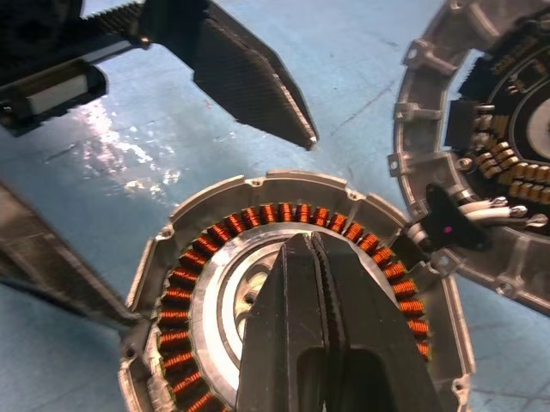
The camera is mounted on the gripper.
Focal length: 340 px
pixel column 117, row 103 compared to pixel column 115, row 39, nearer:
pixel column 115, row 39
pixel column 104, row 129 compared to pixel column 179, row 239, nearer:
pixel column 179, row 239
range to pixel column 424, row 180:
107 mm
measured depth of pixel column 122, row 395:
107 mm
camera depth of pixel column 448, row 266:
102 mm
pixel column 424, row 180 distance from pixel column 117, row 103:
156 mm
